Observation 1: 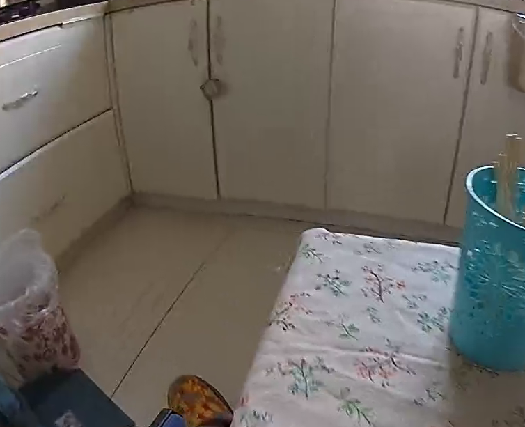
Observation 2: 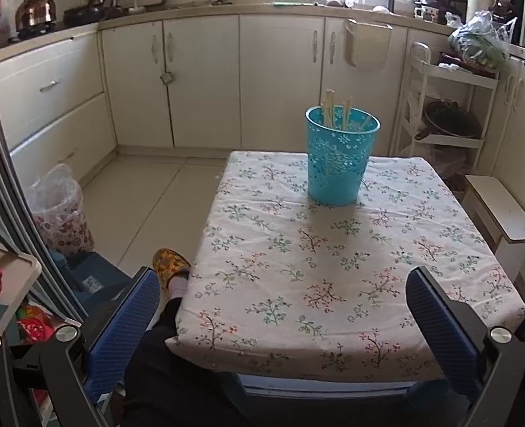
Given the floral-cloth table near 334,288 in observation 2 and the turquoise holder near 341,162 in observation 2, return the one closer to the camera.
floral-cloth table
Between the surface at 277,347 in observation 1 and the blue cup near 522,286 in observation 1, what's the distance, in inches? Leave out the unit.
8.7
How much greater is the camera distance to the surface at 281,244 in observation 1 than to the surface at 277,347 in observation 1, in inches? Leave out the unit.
36.6
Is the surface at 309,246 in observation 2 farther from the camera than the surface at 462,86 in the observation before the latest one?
nope
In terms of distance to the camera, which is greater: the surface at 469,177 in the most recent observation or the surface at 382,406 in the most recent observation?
surface at 469,177 in the most recent observation
